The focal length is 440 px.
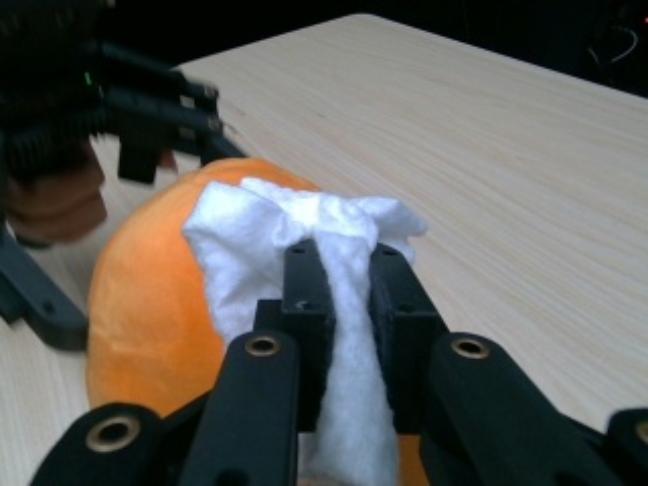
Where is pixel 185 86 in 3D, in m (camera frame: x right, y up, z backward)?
(-0.069, 0.078, -0.213)

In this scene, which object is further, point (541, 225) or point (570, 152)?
point (570, 152)

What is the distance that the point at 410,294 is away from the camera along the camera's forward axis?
0.08m

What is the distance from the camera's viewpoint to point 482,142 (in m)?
0.39

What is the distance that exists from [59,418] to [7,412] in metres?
0.03

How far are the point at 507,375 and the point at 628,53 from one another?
1.95 meters

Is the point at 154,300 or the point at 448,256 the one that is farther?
the point at 448,256

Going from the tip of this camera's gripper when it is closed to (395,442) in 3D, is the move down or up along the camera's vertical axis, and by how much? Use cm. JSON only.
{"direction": "down", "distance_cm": 2.8}

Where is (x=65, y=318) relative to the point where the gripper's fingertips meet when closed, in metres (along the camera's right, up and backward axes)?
(-0.078, -0.016, -0.013)

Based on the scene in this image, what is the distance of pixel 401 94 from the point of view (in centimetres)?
46.4

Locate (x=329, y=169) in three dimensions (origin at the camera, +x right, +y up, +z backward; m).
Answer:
(0.004, 0.061, -0.365)

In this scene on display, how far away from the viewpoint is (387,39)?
1.924ft

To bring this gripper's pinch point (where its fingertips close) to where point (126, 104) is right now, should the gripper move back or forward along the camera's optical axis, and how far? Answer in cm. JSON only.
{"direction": "forward", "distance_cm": 7.3}

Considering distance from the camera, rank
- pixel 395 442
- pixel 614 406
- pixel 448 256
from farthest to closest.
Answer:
pixel 448 256, pixel 614 406, pixel 395 442

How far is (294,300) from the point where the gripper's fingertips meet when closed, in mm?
38

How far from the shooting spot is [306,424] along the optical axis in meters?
0.08

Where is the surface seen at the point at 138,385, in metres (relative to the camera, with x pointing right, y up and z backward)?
(-0.045, -0.035, -0.104)

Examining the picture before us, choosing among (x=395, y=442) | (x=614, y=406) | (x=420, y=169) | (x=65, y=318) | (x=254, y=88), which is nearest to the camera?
(x=395, y=442)

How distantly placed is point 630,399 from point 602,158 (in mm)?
222

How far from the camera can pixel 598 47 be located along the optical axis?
155.8 centimetres

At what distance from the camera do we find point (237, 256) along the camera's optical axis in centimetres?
9.8

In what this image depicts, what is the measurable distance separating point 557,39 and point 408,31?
3.745 ft

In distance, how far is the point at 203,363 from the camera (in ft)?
0.34

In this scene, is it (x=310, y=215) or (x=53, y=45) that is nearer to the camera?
(x=310, y=215)

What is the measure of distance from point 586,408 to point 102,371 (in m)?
0.21

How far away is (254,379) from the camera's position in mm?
60

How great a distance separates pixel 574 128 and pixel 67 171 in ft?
1.32
